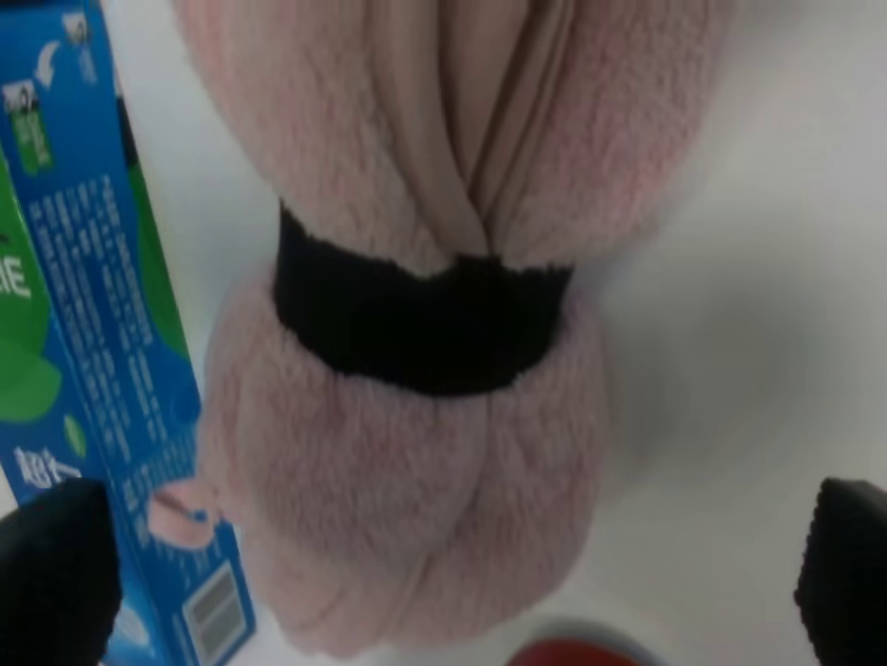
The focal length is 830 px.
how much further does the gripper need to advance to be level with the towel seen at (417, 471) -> around 33 millimetres
